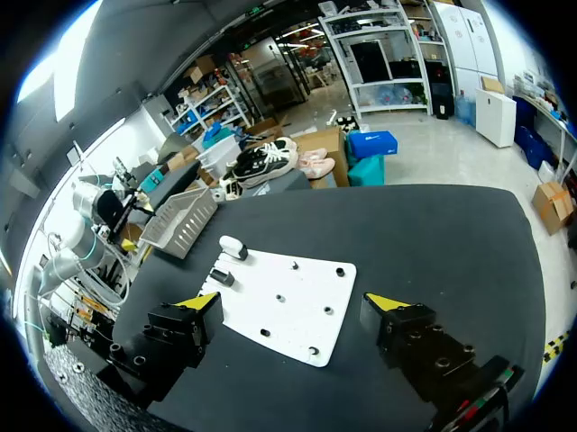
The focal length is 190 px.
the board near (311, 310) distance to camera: 9.9 in
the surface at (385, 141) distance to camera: 43.0 in
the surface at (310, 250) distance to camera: 13.2 in
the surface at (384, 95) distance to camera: 84.7 in
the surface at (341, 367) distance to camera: 7.4 in
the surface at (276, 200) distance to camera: 19.2 in
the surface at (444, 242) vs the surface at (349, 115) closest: The surface at (444, 242)
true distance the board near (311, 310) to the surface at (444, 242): 9.3 in
